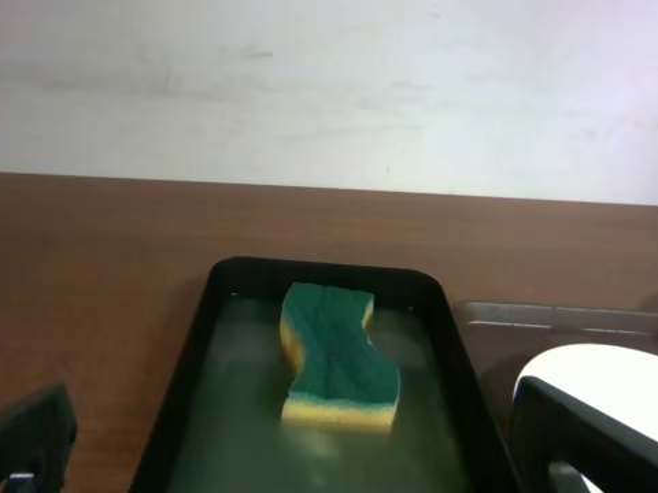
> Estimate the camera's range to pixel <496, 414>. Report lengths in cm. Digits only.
30.6
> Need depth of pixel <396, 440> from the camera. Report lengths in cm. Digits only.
27.8
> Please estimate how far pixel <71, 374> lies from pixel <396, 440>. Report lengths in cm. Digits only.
22.0
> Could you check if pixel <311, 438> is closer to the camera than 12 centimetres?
no
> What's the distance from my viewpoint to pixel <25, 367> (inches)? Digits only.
11.4
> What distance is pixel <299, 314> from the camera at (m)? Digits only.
0.334
